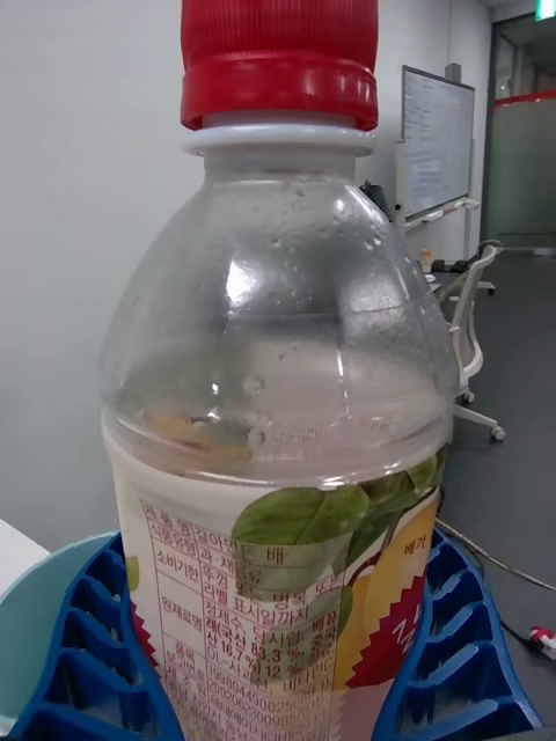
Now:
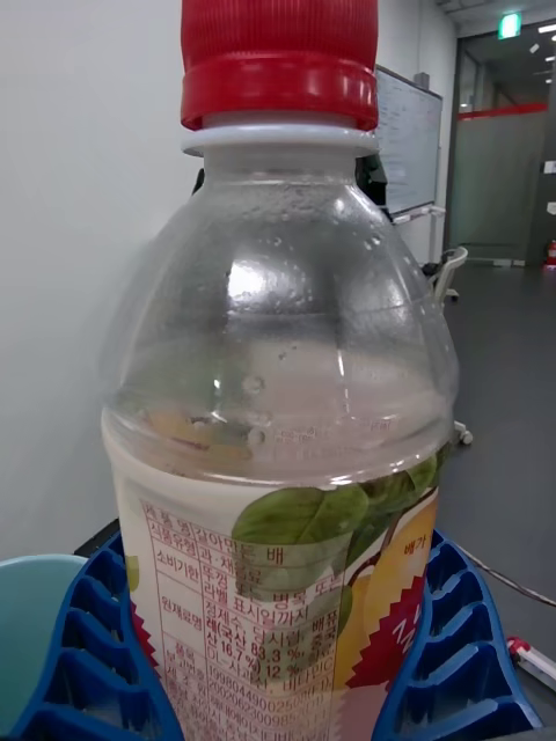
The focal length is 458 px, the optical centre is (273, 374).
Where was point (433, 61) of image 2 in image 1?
[466, 51]
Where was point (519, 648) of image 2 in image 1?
[542, 636]
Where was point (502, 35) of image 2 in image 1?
[539, 16]
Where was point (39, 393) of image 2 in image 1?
[93, 397]
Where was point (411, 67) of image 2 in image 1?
[443, 59]
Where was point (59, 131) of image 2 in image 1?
[105, 160]
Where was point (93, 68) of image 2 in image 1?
[134, 100]
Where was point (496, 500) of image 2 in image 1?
[526, 496]
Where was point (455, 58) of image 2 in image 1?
[490, 44]
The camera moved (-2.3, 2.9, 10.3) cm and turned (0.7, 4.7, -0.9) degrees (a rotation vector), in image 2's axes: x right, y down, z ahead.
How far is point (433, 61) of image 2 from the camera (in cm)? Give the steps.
Same point in image 1: (466, 51)
Lens distortion: too large to triangulate
Depth by eye ≈ 457.9 cm
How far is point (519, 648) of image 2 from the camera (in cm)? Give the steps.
Same point in image 1: (542, 636)
Lens distortion: too large to triangulate
Depth by eye ≈ 121.1 cm
